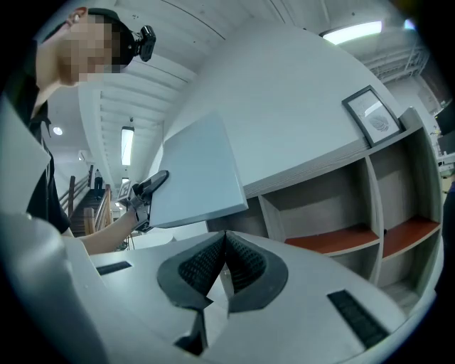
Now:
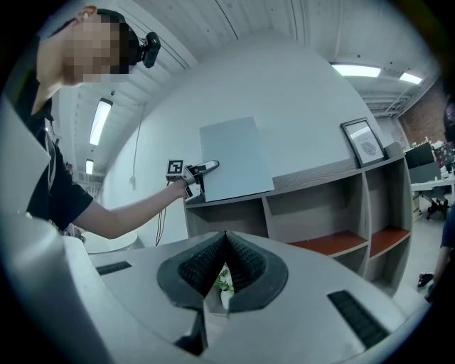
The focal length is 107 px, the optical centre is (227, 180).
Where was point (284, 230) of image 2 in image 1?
[292, 224]
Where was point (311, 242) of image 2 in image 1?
[320, 237]
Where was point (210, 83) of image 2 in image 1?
[211, 92]
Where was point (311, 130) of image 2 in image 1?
[310, 116]
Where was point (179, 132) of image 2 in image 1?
hidden
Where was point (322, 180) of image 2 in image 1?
[316, 172]
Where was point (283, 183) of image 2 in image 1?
[286, 177]
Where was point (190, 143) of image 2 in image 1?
hidden
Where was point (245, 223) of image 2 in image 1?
[256, 219]
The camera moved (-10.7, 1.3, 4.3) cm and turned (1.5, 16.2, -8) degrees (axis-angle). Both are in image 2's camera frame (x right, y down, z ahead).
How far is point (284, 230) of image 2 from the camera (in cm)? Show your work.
Match in image 1: (292, 224)
Lens distortion: too large to triangulate
Estimated depth ≈ 37.3 cm
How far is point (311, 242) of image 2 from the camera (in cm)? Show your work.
Match in image 1: (320, 237)
Lens distortion: too large to triangulate
Estimated depth ≈ 30.6 cm
